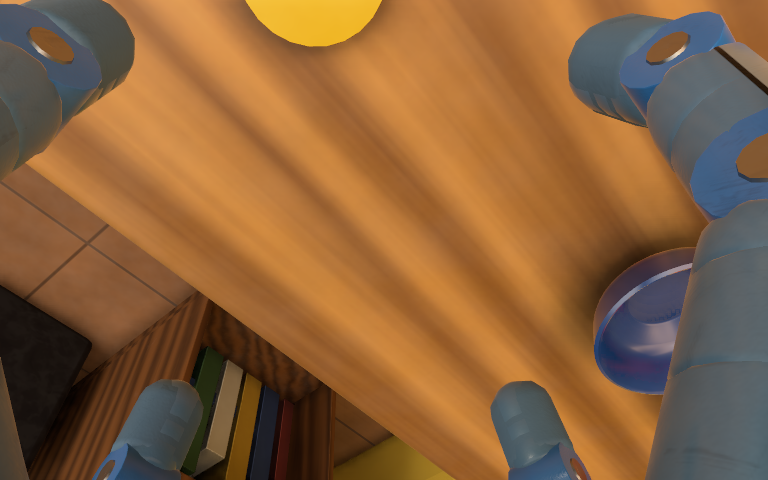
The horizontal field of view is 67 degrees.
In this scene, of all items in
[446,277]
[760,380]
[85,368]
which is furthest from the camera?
[85,368]

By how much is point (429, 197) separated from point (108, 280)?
44.26 inches

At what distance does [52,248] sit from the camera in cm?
120.3

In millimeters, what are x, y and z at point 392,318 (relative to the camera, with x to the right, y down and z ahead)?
(6, 52, 382)

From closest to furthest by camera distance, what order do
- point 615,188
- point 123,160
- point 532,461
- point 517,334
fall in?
1. point 532,461
2. point 123,160
3. point 615,188
4. point 517,334

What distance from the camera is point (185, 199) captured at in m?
0.324

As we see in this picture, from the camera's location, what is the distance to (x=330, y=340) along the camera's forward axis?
1.285 feet

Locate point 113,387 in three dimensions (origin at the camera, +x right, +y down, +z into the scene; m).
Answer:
(-0.578, 0.315, 1.231)

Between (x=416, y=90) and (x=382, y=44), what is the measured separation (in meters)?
0.029

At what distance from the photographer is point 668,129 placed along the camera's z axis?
0.080 m

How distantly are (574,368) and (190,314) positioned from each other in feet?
3.149

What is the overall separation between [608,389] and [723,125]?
0.405 metres

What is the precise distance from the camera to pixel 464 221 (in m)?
0.341

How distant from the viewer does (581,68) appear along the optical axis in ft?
0.350

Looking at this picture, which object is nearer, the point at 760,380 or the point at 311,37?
the point at 760,380

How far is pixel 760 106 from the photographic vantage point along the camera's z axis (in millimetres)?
68

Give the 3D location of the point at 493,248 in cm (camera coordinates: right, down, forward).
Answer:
(6.7, 0.5, 35.3)

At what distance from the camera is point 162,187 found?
31.9cm

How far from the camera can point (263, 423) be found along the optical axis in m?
1.319

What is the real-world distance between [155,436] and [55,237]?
121.1 centimetres

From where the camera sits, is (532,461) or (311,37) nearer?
(532,461)

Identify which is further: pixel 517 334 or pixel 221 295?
pixel 517 334

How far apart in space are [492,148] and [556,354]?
0.569ft
